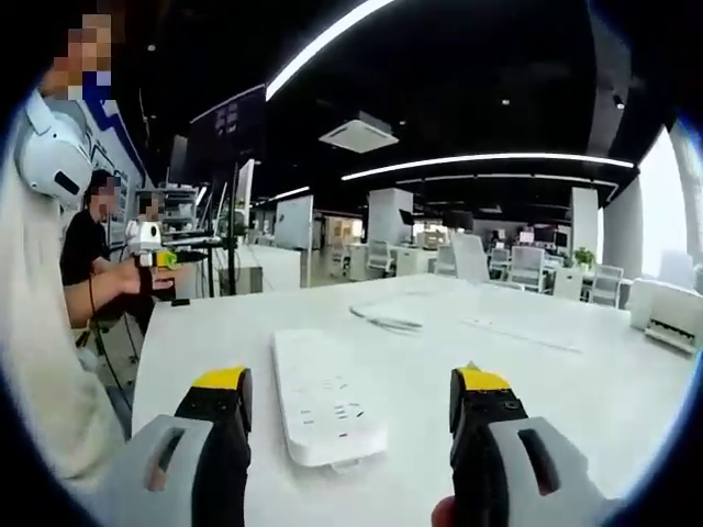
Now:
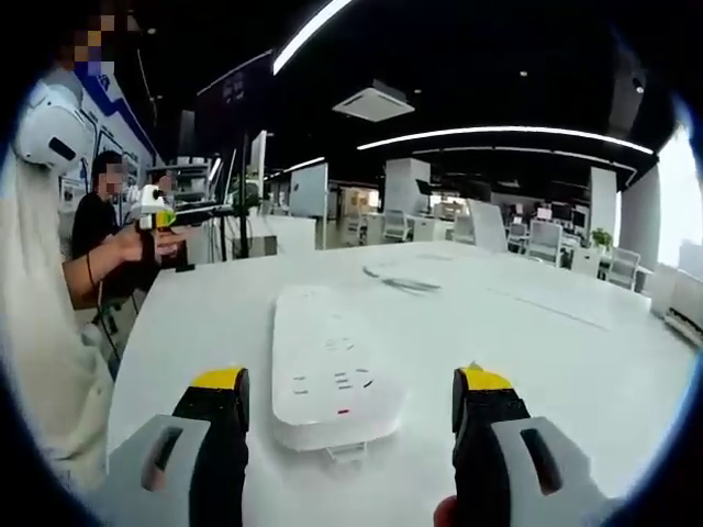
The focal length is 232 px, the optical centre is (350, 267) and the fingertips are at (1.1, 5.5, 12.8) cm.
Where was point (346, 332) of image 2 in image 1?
[338, 371]
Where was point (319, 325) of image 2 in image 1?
[314, 366]
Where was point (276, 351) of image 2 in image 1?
[282, 388]
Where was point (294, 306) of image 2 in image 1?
[290, 349]
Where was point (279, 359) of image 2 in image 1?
[286, 395]
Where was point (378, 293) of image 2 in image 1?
[364, 333]
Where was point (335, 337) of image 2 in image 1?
[330, 377]
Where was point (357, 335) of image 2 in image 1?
[348, 374]
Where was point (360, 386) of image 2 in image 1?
[354, 416]
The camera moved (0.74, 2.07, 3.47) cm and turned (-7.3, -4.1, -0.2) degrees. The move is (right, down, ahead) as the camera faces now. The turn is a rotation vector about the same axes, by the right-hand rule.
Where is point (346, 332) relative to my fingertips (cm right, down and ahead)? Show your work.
Match in image 1: (338, 371)
Lens distortion: small
With the camera's turn undone = (338, 371) rotated by (7.3, 4.1, 0.2) degrees = (355, 337)
Parallax in x = 355 - 346 = 9 px, too small to triangulate
Depth ≈ 18.0 cm
Right of the camera ≈ -0.3 cm
Down from the camera ≈ 5.2 cm
Offset = (right, down, depth) - fingertips = (-0.3, 5.2, 18.0) - (1.1, 5.5, 12.8) = (-1.4, -0.3, 5.2) cm
Between the fingers? no
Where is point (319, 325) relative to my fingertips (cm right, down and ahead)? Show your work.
Match in image 1: (314, 366)
Lens distortion: too large to triangulate
Depth ≈ 18.7 cm
Right of the camera ≈ -2.6 cm
Down from the camera ≈ 4.9 cm
Offset = (right, down, depth) - fingertips = (-2.6, 4.9, 18.7) - (1.1, 5.5, 12.8) = (-3.7, -0.6, 5.9) cm
Between the fingers? no
